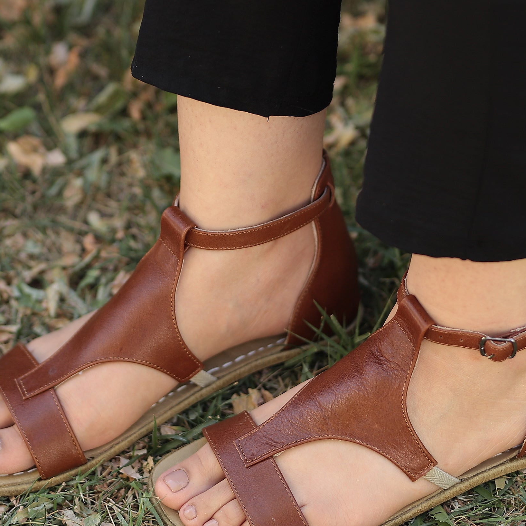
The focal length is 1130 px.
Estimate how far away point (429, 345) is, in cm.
58.3
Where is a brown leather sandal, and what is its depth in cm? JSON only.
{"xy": [388, 426], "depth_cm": 59.0}
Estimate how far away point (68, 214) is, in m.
0.838
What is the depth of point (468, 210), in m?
0.499
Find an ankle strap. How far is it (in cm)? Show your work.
Location: (254, 230)
Endpoints: (178, 240), (332, 200)
Size in the image = √((332 − 178)² + (240 − 200)²) = 159 px
Physical size ≈ 8.8 cm
Distance from the camera = focal length × physical size ÷ size in the image = 1130 × 8.8 ÷ 159 = 62.5 cm
